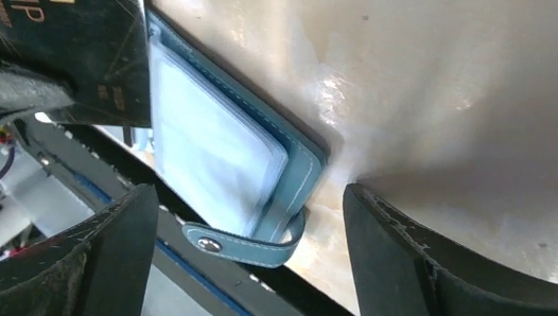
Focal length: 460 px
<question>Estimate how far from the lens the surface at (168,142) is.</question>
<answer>19.8 centimeters</answer>
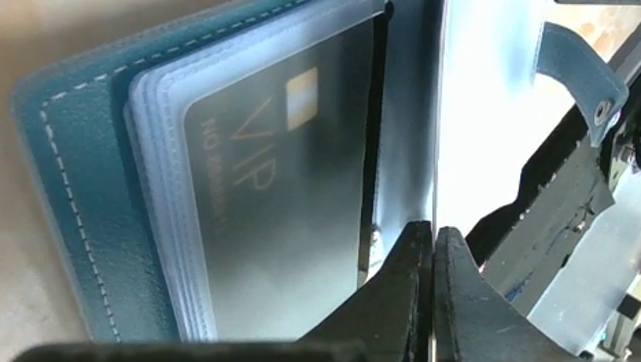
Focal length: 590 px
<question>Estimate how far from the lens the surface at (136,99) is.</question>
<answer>9.9 centimeters</answer>
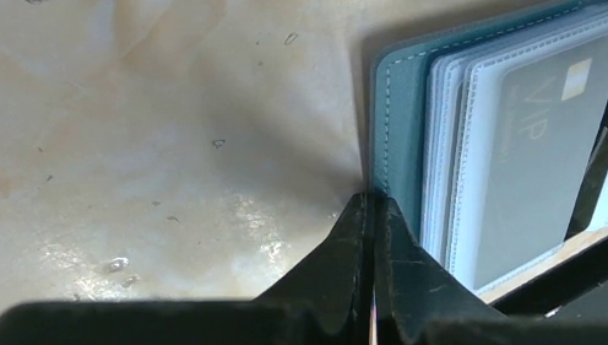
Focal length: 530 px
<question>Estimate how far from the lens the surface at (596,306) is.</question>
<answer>25.9 centimeters</answer>
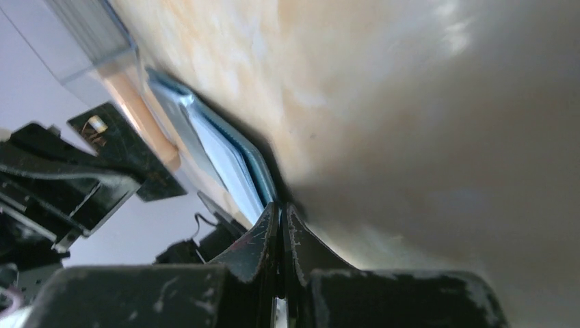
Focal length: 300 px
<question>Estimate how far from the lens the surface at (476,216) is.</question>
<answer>5.7 centimeters</answer>
